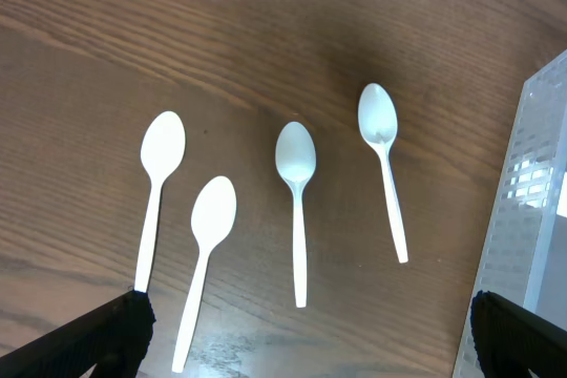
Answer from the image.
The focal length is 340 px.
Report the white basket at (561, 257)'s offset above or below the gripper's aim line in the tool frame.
Down: 0.132 meters
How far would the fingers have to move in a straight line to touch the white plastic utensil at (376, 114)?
0.258 meters
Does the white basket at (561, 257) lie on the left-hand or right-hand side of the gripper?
Right
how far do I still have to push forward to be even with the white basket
0.196 meters
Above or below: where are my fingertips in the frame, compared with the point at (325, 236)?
Below
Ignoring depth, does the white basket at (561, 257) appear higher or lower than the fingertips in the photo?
Higher
